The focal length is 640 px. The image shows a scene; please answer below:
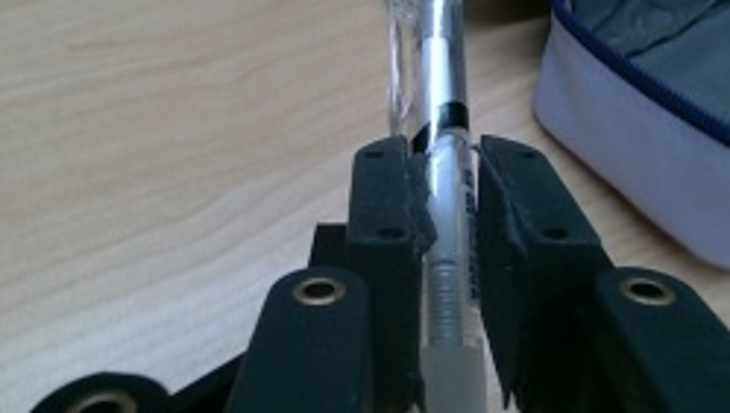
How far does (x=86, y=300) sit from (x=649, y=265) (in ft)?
0.544

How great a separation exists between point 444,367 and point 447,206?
26 millimetres

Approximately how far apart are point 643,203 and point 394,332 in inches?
5.17

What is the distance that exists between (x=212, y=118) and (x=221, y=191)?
0.106ft

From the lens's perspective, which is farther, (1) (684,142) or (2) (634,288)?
(1) (684,142)

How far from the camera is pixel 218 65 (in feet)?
0.789

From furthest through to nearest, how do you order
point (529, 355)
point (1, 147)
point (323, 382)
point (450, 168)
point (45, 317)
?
point (1, 147) → point (45, 317) → point (450, 168) → point (529, 355) → point (323, 382)

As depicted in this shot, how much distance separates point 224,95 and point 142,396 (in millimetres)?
183

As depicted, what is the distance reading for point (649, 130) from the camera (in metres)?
0.173

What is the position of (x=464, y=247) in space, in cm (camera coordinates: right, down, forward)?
(1.6, 0.6, 9.9)

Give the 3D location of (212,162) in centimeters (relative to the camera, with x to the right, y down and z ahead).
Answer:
(-5.1, -1.5, 21.5)

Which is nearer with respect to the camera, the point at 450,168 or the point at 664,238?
the point at 450,168

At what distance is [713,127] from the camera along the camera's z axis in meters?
0.156

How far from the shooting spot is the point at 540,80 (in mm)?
217

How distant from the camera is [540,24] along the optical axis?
0.819 feet

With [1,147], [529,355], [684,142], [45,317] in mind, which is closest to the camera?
[529,355]

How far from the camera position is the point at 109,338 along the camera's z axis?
0.182 m

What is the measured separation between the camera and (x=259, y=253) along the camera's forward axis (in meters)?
0.195

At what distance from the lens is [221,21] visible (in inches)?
10.05

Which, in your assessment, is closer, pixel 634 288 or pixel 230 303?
pixel 634 288

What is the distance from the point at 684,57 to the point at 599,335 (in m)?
0.189

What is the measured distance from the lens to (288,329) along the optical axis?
0.067 meters

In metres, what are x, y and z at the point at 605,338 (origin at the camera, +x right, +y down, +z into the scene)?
(0.026, 0.014, 0.070)
